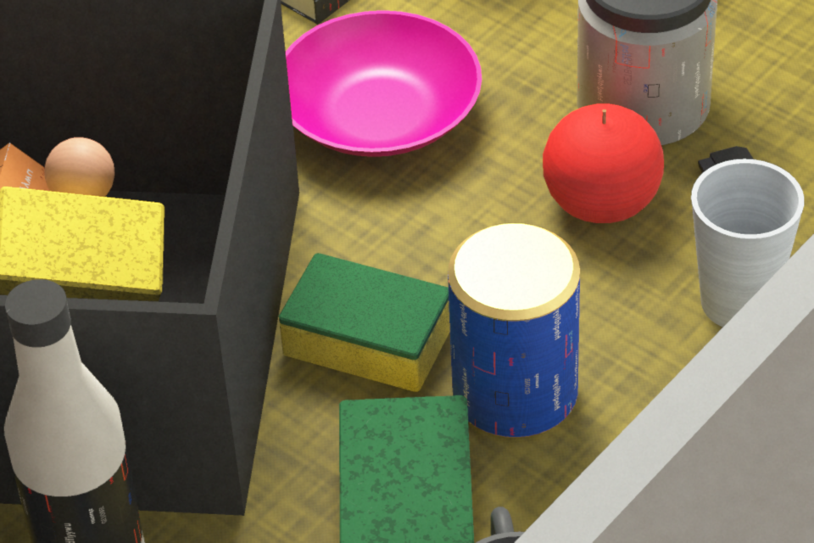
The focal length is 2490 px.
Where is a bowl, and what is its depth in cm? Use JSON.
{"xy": [381, 82], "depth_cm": 165.5}
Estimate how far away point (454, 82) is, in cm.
163.7
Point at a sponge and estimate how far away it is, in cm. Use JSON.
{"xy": [365, 321], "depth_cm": 146.6}
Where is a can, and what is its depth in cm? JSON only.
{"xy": [515, 328], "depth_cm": 137.2}
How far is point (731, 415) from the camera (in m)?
0.863
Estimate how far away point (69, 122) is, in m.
1.554
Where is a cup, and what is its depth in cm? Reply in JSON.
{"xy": [742, 211], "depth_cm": 149.2}
